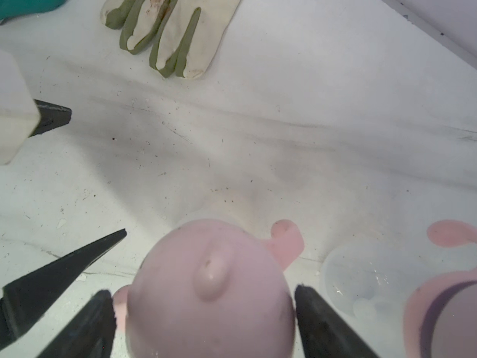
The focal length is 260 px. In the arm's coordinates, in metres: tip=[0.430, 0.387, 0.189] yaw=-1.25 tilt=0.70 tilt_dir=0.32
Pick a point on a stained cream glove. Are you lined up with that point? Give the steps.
Stained cream glove: pixel (172, 5)
Spot straight below the gripper: (203, 303)
Error right in the image ≈ -0.038 m
Error up in the image ≈ 0.255 m
Image right, in the arm's axes = (cos(yaw), sin(yaw)) = (cos(-1.25), sin(-1.25)) = (0.315, -0.949)
Image up, in the arm's axes = (-sin(yaw), cos(yaw)) = (0.949, 0.315)
Move = error right × image right + error up × image up = -0.038 × (0.315, -0.949) + 0.255 × (0.949, 0.315) = (0.230, 0.116) m
New position = tip + move = (0.430, 0.387) + (0.230, 0.116) = (0.660, 0.503) m
Distance to move = √(0.230² + 0.116²) = 0.258 m
Lined up (within 0.02 m)? 0.258 ≥ 0.02, so no
